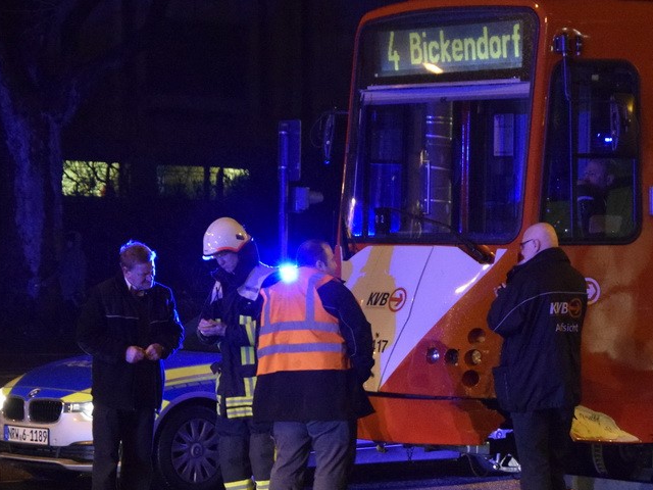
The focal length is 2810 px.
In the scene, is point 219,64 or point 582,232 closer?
point 582,232

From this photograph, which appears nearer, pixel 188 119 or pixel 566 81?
pixel 566 81

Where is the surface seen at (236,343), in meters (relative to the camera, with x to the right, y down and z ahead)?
(-0.54, 0.58, 16.72)

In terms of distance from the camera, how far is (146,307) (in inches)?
674

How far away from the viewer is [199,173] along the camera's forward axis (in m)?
66.2

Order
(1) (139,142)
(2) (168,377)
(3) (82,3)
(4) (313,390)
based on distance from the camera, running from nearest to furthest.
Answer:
(4) (313,390) → (2) (168,377) → (3) (82,3) → (1) (139,142)

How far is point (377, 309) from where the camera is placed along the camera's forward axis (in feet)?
58.5

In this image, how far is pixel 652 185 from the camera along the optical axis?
17440 mm

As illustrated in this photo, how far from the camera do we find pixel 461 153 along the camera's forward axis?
17.6 metres

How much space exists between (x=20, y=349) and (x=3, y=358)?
3.35 m

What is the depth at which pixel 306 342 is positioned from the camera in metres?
15.4

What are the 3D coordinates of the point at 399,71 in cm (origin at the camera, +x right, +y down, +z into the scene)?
(47, -113, 1831)

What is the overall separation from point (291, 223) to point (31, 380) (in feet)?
144

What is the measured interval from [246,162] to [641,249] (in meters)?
50.2

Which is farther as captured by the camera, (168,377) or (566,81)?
(168,377)

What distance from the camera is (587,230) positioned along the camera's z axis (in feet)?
56.6

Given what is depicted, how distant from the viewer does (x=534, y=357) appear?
51.0 ft

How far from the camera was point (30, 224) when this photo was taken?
5078 cm

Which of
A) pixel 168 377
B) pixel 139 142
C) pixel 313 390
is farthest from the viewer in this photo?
pixel 139 142

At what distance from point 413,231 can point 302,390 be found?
9.36 feet

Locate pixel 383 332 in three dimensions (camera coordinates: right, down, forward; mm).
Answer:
(354, 546, 17620)

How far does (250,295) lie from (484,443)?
179cm

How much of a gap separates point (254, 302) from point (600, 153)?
7.83ft
